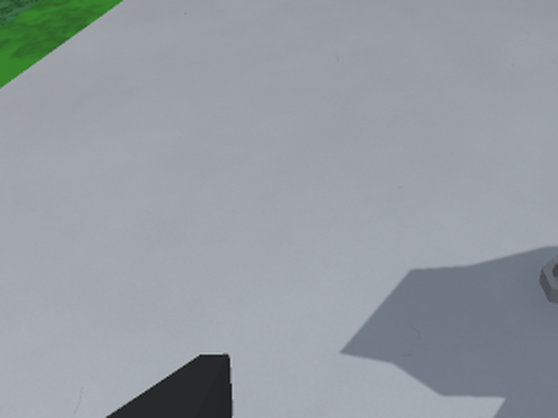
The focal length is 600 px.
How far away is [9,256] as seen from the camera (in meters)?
0.213

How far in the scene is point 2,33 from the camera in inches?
12.95

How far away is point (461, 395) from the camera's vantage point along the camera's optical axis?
0.150 m

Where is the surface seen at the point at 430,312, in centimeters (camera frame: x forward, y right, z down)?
(16.8, 4.3, 2.9)

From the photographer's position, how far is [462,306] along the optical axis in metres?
0.167

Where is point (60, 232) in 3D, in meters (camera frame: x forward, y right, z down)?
(0.217, -0.070, 0.007)

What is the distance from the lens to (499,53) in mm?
250

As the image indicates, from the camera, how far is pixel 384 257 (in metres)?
0.184

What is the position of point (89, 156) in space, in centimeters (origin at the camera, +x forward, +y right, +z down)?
(24.3, -6.9, -2.0)

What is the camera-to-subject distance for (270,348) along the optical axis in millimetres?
171

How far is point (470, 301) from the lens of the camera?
168mm

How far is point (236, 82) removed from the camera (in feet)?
0.867
